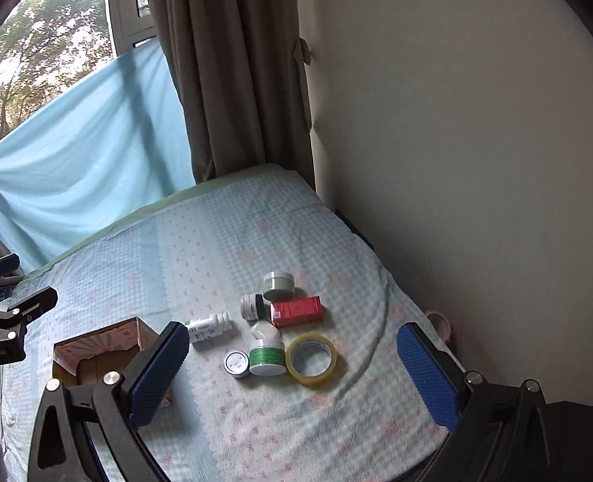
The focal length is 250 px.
Between pixel x=268, y=433 and pixel x=434, y=217, which is at greater depth? Reply in plain English. Answer: Given pixel x=268, y=433 and pixel x=434, y=217, the farther one from the lens is pixel x=434, y=217.
Need to know the nearer one: pixel x=317, y=366 or pixel x=160, y=227. Reply in plain English. Answer: Between pixel x=160, y=227 and pixel x=317, y=366, the nearer to the camera turns out to be pixel x=317, y=366.
Along the viewing direction, how far away is pixel x=450, y=128? Reply in plain English. Answer: From the lens, pixel x=450, y=128 is about 40.3 centimetres away.
pixel x=430, y=120 further than 90 centimetres from cam
Answer yes or no. Answer: no
Please report the distance between the lens and pixel x=104, y=156. Reply in plain English. Answer: Relative to the camera, pixel x=104, y=156 sits at a depth of 77.6 centimetres.
